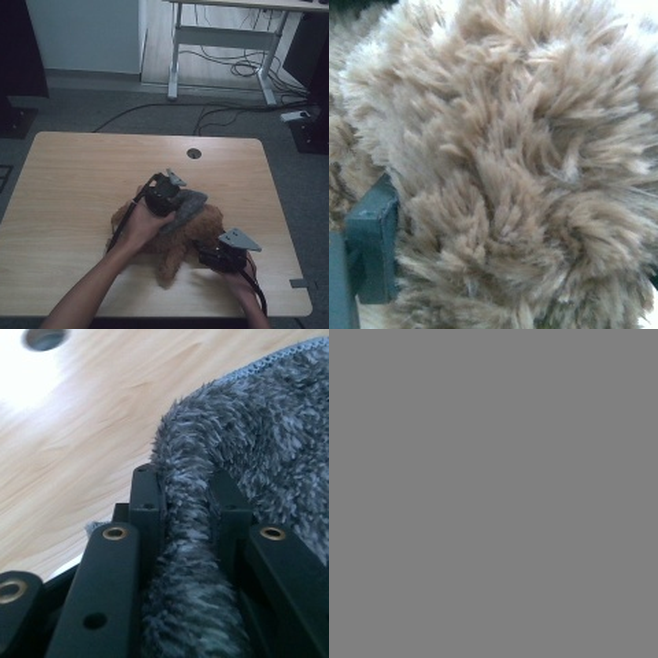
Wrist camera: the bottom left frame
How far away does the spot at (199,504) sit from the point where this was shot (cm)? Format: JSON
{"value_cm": 9.6}
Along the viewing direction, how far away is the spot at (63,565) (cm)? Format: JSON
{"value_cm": 21.3}
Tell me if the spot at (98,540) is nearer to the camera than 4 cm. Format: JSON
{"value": false}
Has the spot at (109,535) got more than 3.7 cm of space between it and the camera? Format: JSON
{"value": true}
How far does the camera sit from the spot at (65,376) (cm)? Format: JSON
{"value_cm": 29.1}
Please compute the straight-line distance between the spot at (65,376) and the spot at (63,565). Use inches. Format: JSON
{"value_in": 7.4}
